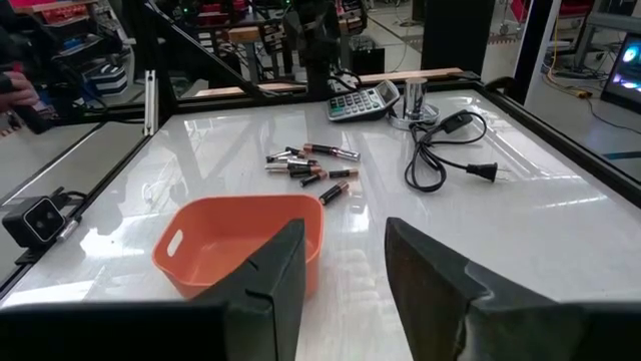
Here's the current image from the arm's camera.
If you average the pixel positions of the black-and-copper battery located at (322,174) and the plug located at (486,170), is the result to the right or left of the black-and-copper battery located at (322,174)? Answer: right
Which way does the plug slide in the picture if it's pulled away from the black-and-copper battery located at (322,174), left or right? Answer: right
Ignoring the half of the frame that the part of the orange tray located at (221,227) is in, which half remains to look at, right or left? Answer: right
